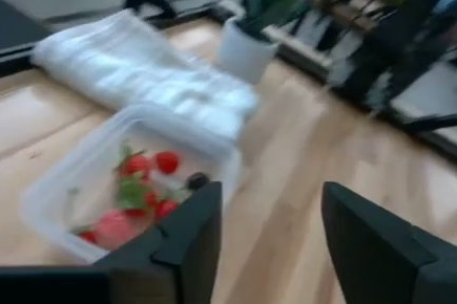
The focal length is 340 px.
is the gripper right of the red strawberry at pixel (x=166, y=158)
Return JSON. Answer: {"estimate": true}
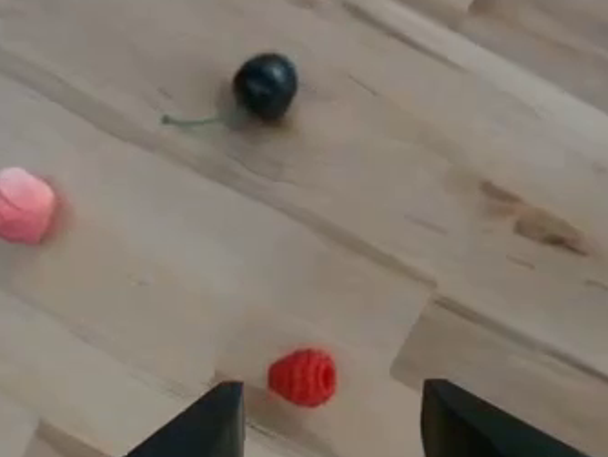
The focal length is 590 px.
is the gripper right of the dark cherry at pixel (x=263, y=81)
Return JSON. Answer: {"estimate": true}
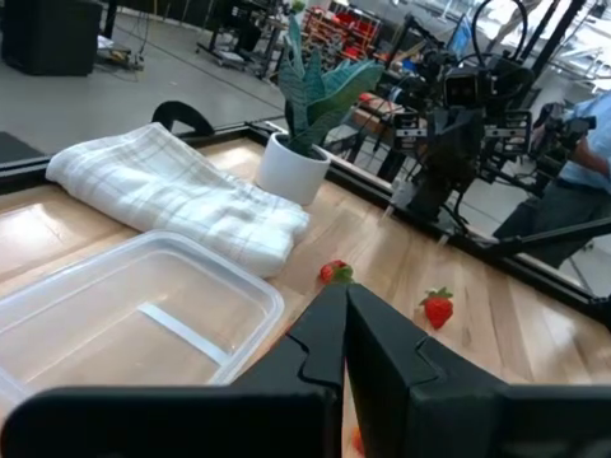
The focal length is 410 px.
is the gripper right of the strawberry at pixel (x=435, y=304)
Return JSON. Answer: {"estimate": false}
